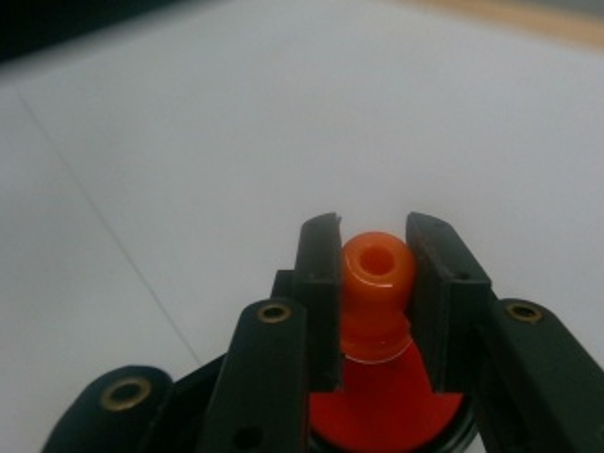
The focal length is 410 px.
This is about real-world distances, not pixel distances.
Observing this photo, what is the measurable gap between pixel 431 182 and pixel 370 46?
0.502 ft

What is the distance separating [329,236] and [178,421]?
48mm

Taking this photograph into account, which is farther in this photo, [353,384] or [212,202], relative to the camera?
[212,202]

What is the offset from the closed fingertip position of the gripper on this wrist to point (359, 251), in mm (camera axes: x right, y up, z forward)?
(-5, 3, -17)

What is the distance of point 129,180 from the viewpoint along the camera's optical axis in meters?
0.223

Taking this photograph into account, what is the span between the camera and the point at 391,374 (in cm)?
10.4

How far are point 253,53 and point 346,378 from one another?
26.8 centimetres

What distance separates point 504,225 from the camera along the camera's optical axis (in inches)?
6.37

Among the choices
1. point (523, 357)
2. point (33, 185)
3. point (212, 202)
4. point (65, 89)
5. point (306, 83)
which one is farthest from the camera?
point (65, 89)

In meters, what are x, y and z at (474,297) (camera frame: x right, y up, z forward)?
(0.031, -0.013, 0.071)

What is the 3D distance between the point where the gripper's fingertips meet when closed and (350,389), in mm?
37

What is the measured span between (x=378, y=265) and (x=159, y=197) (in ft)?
0.480

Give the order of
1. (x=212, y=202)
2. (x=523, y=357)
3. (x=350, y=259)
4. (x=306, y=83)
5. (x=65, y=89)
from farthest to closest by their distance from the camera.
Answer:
(x=65, y=89), (x=306, y=83), (x=212, y=202), (x=350, y=259), (x=523, y=357)

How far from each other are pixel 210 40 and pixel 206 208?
197mm

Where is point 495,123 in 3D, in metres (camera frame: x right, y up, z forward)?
(0.103, 0.055, 0.209)

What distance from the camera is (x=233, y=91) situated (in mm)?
273

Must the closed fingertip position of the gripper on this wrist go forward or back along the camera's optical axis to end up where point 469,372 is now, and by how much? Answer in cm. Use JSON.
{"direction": "back", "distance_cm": 3.5}

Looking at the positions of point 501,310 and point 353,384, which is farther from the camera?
point 353,384

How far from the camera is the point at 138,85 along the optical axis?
29.5cm

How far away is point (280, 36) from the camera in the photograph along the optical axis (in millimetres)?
322

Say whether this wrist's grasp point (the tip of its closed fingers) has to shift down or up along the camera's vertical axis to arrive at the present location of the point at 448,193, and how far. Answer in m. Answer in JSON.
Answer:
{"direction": "up", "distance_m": 0.023}

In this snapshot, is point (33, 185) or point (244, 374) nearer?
point (244, 374)

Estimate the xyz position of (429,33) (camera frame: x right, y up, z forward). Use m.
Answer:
(0.094, 0.143, 0.294)

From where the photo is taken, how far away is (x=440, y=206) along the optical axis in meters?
0.175

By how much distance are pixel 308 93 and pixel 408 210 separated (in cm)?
12.0

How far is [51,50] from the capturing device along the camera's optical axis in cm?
35.9

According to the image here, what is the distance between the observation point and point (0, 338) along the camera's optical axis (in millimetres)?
165
